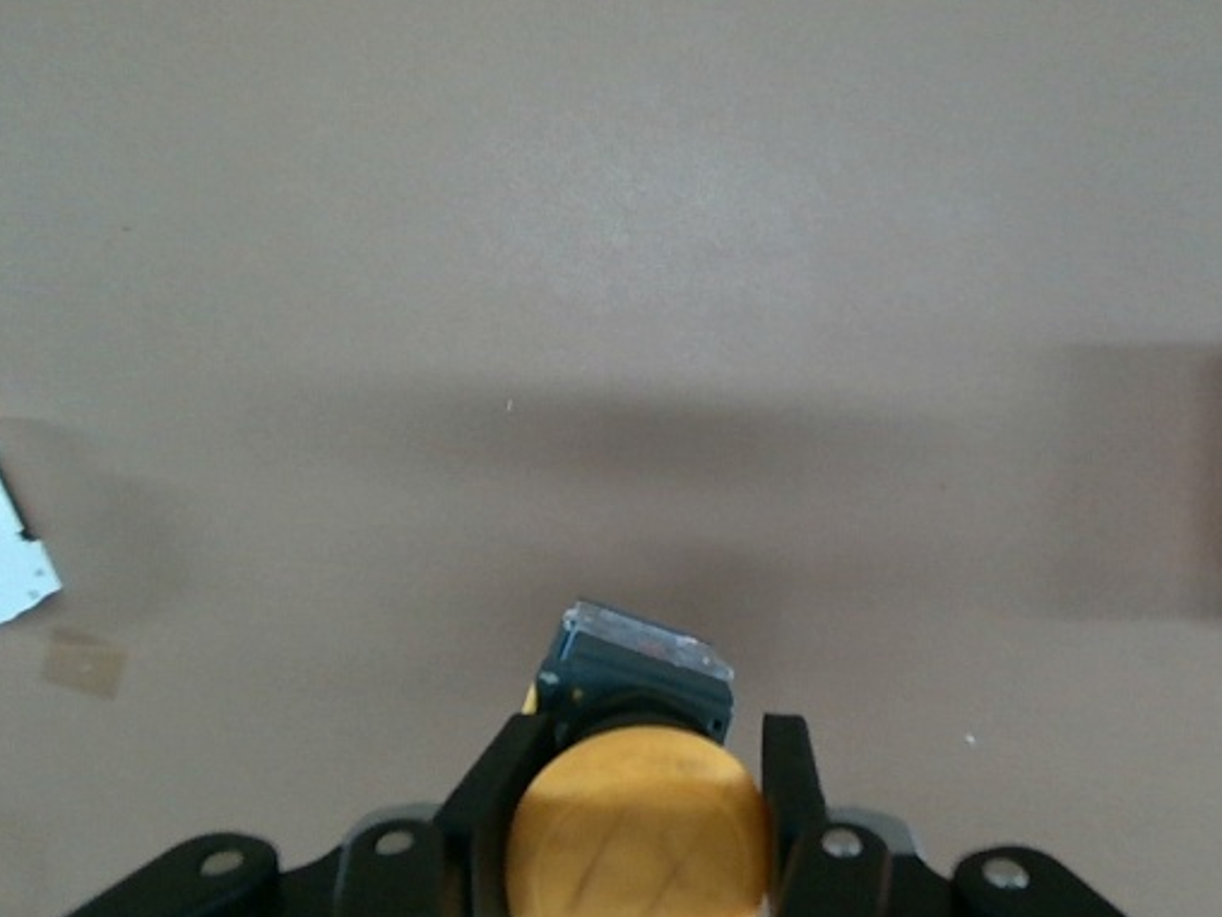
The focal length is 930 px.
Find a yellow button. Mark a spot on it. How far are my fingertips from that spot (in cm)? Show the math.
Where the fingertips would meet: at (659, 771), depth ≈ 16.4 cm
Yellow button: at (636, 850), depth ≈ 12.8 cm
Ahead = object depth - fingertip depth = 12.8 - 16.4 = -3.6 cm
Right of the fingertips ≈ -0.1 cm
Down from the fingertips ≈ -0.2 cm
Distance = √(ahead² + right² + down²) = √((-3.6)² + (-0.1)² + (-0.2)²) = 3.6 cm
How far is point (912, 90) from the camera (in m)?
0.34
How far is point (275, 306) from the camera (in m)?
0.34
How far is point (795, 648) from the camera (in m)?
0.37
